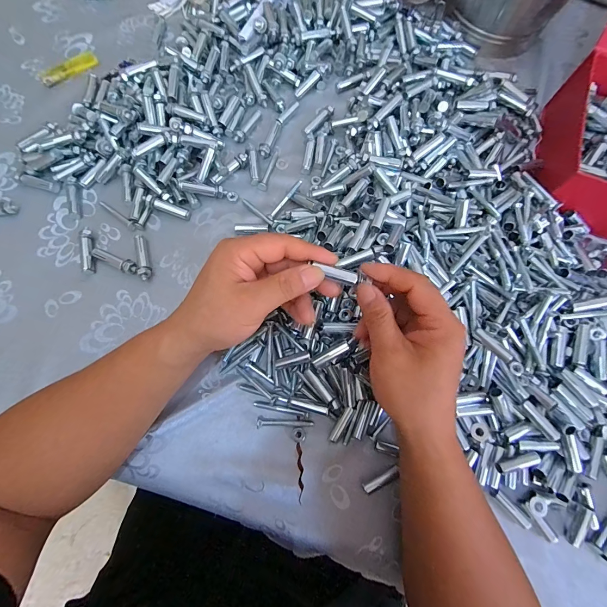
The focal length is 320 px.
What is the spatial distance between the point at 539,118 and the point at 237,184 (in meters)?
0.416

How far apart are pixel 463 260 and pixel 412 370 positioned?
0.155 m

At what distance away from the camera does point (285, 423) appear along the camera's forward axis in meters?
0.322

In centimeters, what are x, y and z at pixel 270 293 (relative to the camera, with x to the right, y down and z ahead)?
(-2.5, -0.7, 23.9)

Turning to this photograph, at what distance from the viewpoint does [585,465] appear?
304 millimetres

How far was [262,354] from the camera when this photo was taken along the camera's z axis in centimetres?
34.1

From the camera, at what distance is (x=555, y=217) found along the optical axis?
0.352 meters

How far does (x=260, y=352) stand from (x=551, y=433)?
0.944 ft

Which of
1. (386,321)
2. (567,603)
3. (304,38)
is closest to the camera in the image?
(386,321)

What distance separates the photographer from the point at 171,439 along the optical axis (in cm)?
31.6

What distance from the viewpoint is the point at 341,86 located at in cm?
43.5

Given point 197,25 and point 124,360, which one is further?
point 197,25

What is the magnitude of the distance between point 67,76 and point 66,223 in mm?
225

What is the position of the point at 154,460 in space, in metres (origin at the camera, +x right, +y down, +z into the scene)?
(-0.145, 0.153, 0.311)

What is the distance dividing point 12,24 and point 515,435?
0.823 metres

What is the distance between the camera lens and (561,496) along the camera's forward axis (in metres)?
0.294

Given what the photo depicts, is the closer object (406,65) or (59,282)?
(59,282)

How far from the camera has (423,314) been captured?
0.774ft

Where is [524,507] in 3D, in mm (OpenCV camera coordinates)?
(209, 193, 303)

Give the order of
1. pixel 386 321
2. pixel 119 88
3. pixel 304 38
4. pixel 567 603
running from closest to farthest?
pixel 386 321, pixel 567 603, pixel 119 88, pixel 304 38

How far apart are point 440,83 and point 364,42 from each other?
12.3 cm

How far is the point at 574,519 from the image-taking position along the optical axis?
0.300 meters

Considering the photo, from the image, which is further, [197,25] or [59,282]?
[197,25]
